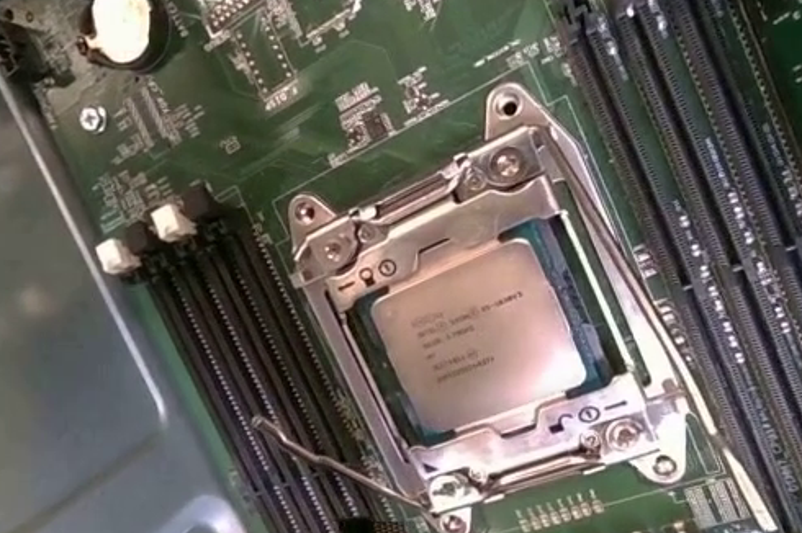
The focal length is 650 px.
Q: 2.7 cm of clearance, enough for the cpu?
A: no
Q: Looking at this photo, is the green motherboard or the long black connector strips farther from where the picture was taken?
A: long black connector strips
